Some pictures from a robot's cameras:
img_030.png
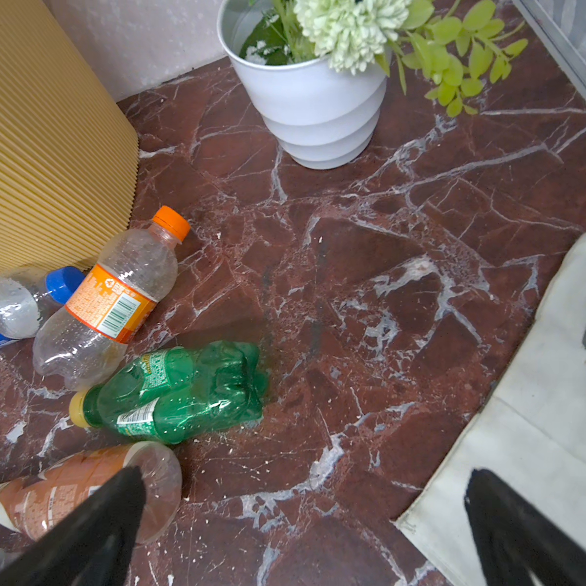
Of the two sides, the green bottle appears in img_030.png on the left.
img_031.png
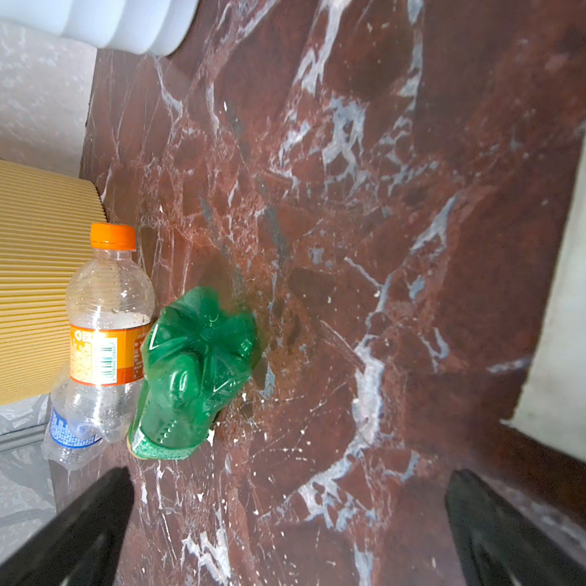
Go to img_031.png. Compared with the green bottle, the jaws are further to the right in the image.
